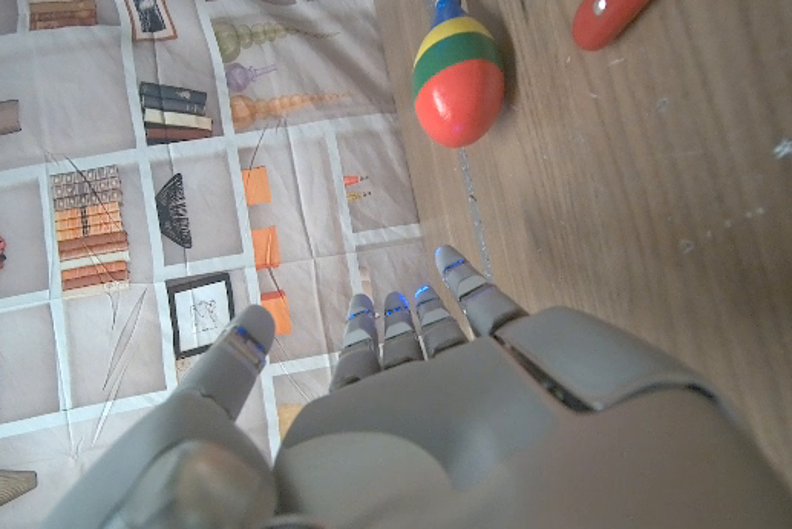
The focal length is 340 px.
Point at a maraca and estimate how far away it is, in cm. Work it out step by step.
Position in the image: (460, 60)
Edge pixels: (412, 72), (501, 72)
Apparent span = 501 - 412 = 89 px
Physical span ≈ 5.1 cm
Distance = focal length × physical span / apparent span = 340 × 5.1 / 89 = 19.5 cm
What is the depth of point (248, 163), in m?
0.547
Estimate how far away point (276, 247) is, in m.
0.538
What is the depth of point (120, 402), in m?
0.505
